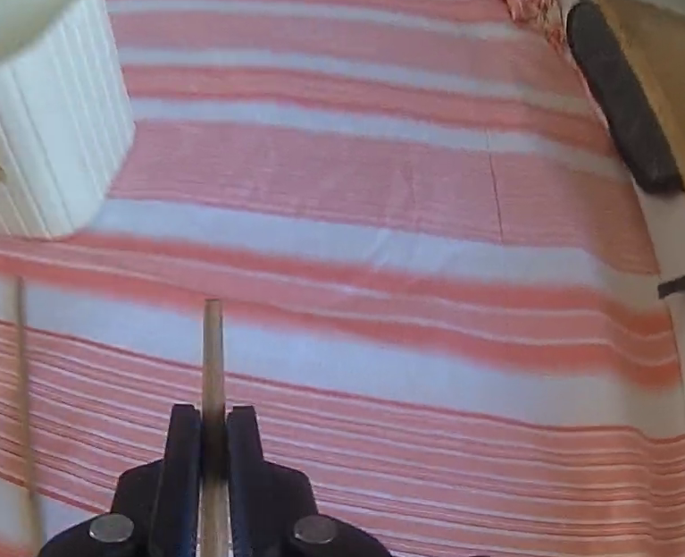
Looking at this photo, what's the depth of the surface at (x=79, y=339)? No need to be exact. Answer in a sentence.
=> In this image, the depth of the surface at (x=79, y=339) is roughly 26 cm.
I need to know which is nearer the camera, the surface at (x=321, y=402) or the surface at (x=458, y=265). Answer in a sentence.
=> Between the surface at (x=321, y=402) and the surface at (x=458, y=265), the one more in the foreground is the surface at (x=321, y=402).
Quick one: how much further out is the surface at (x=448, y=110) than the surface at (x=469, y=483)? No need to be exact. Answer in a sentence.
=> The extra depth of the surface at (x=448, y=110) over the surface at (x=469, y=483) is 17 cm.
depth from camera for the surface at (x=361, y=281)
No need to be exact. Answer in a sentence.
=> Judging by eye, the surface at (x=361, y=281) is 29 cm from the camera.
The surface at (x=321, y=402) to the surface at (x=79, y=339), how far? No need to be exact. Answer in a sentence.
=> The segment joining the surface at (x=321, y=402) and the surface at (x=79, y=339) has a length of 13 cm.
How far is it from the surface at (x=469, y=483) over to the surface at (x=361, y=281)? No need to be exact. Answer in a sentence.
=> The surface at (x=361, y=281) lies at a distance from the surface at (x=469, y=483) of about 12 cm.
